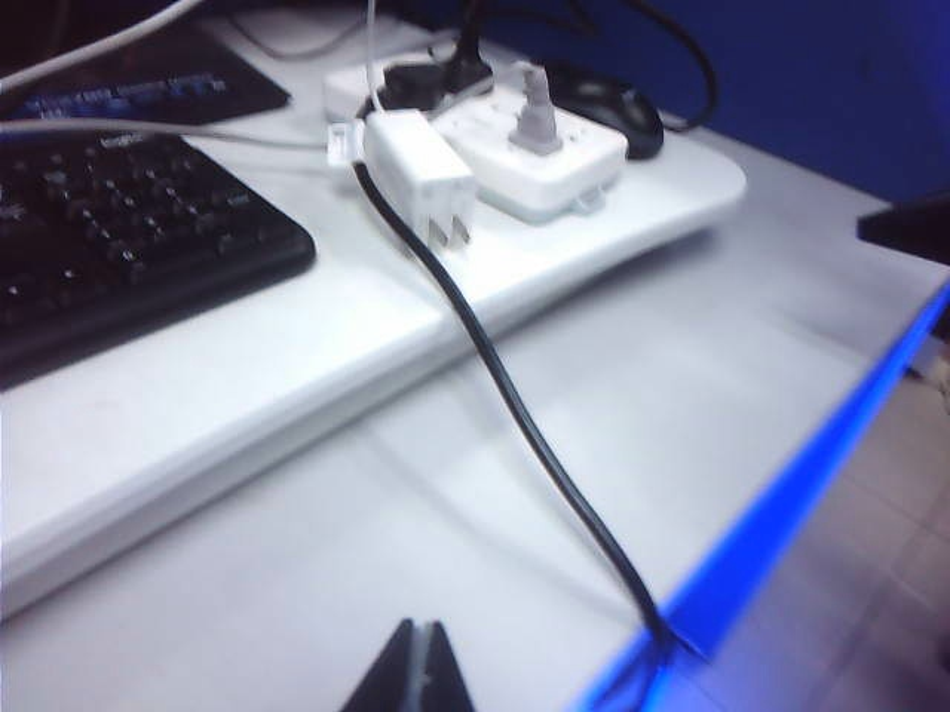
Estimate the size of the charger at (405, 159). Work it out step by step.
True span ≈ 8.1 cm
Edges: (368, 116), (468, 232)
Span in the image = √((468 - 368)² + (232 - 116)²) = 153 px
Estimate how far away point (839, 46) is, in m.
0.57
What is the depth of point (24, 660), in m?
0.22
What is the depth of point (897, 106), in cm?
55.4
